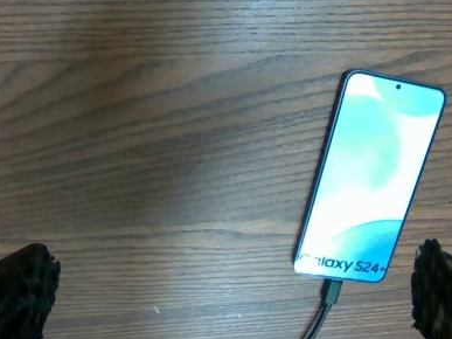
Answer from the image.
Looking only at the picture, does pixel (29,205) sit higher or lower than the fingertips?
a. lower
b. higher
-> b. higher
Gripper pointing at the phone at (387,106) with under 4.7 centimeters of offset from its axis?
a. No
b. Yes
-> a. No
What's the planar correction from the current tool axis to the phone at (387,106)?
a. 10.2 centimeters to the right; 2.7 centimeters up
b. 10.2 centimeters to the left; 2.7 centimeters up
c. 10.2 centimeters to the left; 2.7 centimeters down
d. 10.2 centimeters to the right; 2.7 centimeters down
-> d. 10.2 centimeters to the right; 2.7 centimeters down
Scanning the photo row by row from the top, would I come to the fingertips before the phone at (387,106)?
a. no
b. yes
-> a. no
